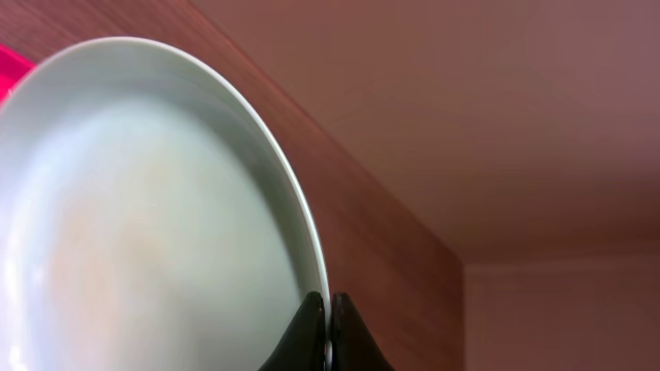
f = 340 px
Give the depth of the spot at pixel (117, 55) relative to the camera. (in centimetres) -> 10.4
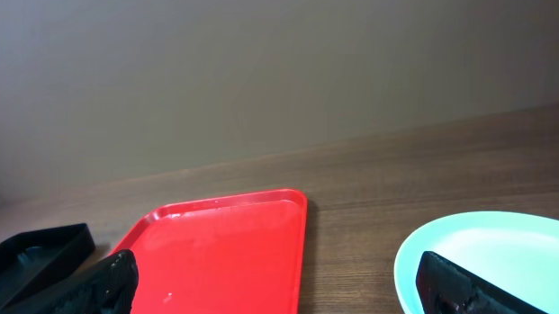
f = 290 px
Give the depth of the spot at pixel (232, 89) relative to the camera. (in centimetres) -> 60.1
